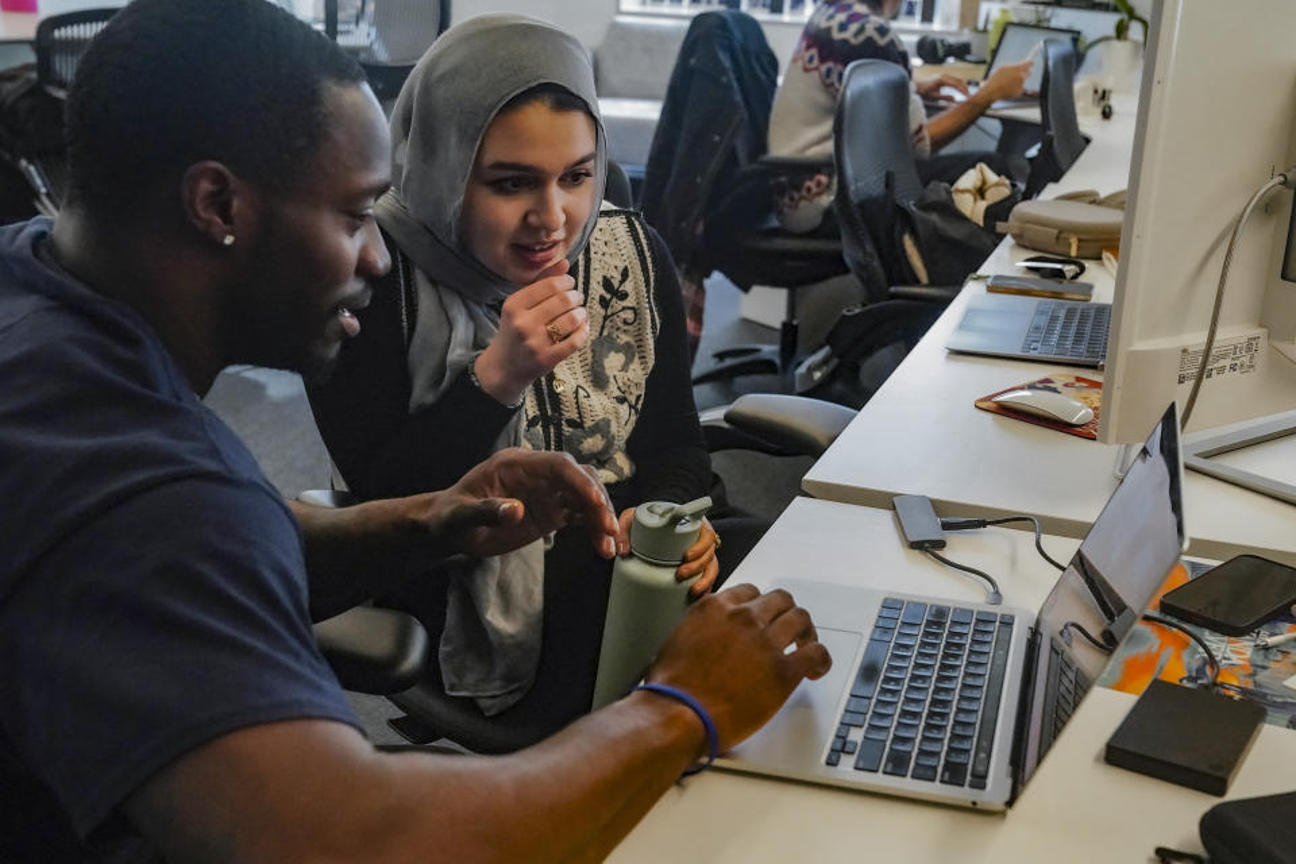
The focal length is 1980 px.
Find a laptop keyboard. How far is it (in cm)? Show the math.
Location: (926, 694)
Edge pixels: (886, 774), (969, 609)
Size in the image = sqrt((969 - 886)**2 + (774 - 609)**2) = 185 px
True size ~ 14.6 cm
Distance from the camera = focal length * true size / size in the image = 1980 * 14.6 / 185 = 156.3 cm
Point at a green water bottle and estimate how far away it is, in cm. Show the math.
Location: (647, 593)
Edge pixels: (596, 709), (679, 504)
Size in the image = sqrt((679 - 596)**2 + (709 - 504)**2) = 221 px
True size ~ 19.5 cm
Distance from the camera = focal length * true size / size in the image = 1980 * 19.5 / 221 = 174.7 cm
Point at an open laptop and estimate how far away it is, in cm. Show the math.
Location: (972, 663)
Edge pixels: (733, 768), (1183, 525)
Size in the image = sqrt((1183 - 733)**2 + (768 - 525)**2) = 511 px
True size ~ 39.7 cm
Distance from the camera = focal length * true size / size in the image = 1980 * 39.7 / 511 = 153.8 cm
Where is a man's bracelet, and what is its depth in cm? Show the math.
Location: (701, 716)
Edge pixels: (666, 685), (714, 760)
Size in the image = sqrt((714 - 666)**2 + (760 - 685)**2) = 89 px
True size ~ 6.6 cm
Distance from the camera = focal length * true size / size in the image = 1980 * 6.6 / 89 = 146.8 cm
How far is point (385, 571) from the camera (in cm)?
186.4
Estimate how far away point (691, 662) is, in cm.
148.2
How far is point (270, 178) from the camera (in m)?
1.396
